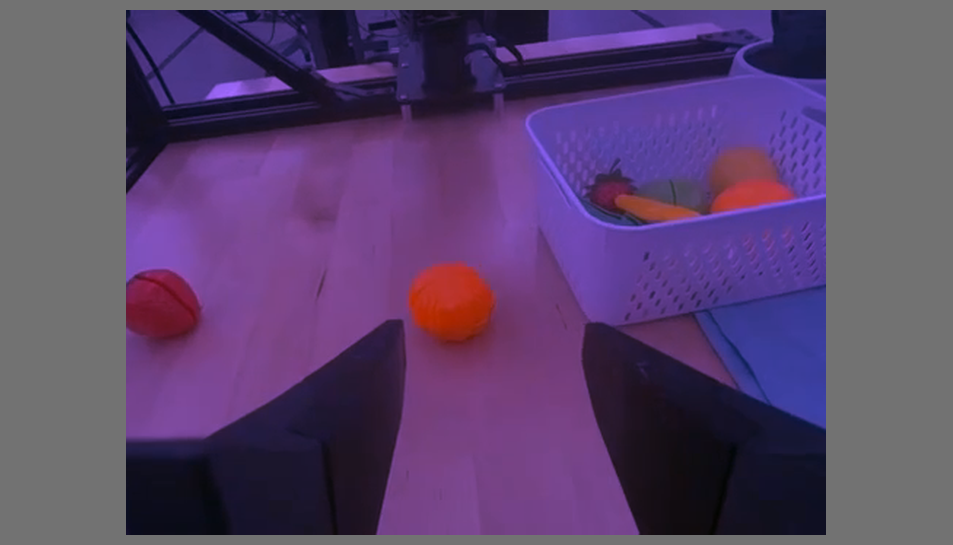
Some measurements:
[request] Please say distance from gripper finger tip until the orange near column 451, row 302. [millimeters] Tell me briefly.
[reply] The orange near column 451, row 302 sits 173 mm from the gripper's fingertips.
